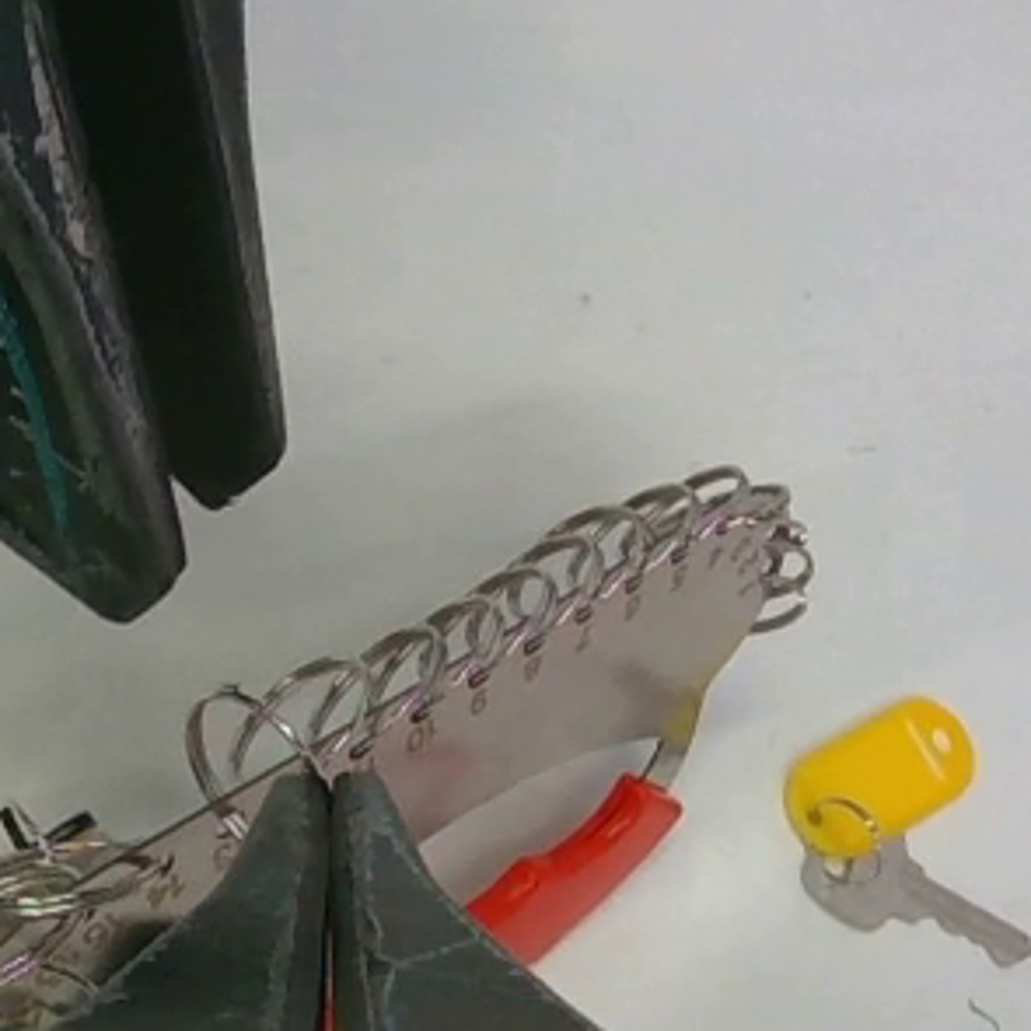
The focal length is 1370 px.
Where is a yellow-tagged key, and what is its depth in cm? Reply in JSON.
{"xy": [903, 763], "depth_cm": 27.5}
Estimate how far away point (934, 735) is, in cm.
28.1
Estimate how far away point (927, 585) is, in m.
0.295
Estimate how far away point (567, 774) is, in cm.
25.7
